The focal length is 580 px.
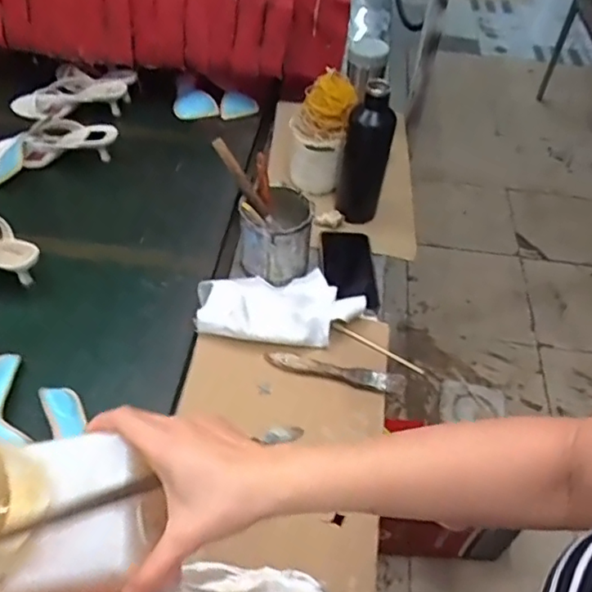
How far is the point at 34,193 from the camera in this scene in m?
1.02

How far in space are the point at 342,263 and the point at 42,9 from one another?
750 millimetres

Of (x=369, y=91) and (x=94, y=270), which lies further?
(x=94, y=270)

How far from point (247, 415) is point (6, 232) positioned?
1.560 feet

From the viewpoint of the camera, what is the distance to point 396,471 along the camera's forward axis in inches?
14.86

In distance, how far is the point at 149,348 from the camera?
791mm

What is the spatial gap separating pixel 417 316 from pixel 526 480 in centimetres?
143.2

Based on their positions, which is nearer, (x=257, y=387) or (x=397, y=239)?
(x=257, y=387)

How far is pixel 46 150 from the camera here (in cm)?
102.0

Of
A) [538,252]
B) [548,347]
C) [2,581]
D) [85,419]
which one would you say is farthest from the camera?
[538,252]

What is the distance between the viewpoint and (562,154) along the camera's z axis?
2.36m

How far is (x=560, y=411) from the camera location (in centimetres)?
164.0

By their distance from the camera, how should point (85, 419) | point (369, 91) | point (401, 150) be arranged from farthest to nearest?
point (401, 150) → point (369, 91) → point (85, 419)

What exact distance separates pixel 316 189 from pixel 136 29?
48.1 centimetres

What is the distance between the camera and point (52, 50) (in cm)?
113.6

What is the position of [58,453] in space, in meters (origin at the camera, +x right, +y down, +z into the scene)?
(-0.160, 0.106, 0.389)

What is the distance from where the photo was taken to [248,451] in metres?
0.39

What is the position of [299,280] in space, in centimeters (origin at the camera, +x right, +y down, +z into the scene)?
(0.5, -2.3, 82.0)

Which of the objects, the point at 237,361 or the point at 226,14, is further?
the point at 226,14

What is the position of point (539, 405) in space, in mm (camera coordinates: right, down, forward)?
(687, 310, 1629)

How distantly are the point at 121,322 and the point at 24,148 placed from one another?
1.321 ft

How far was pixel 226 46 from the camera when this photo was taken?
1062 mm

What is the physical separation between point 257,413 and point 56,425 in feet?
0.78
